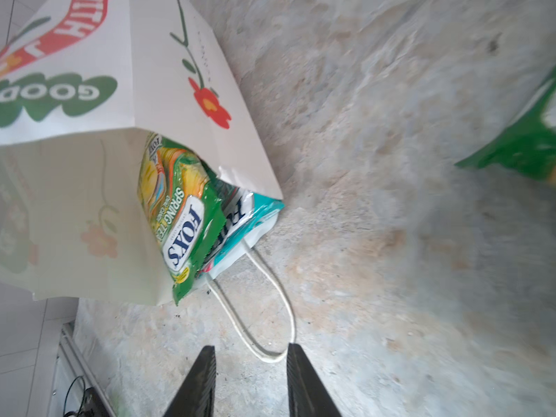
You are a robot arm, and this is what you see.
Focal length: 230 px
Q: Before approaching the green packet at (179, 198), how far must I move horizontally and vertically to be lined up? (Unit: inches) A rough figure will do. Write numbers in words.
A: Left by two inches, up by one inch.
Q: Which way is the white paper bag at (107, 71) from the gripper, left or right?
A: Left.
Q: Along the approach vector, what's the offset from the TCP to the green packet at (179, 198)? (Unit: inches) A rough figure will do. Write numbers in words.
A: Five inches.
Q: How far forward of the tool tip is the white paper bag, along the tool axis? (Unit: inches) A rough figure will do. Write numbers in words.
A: Three inches.
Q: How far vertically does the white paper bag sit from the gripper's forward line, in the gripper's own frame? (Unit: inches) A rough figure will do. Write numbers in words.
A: Up by four inches.
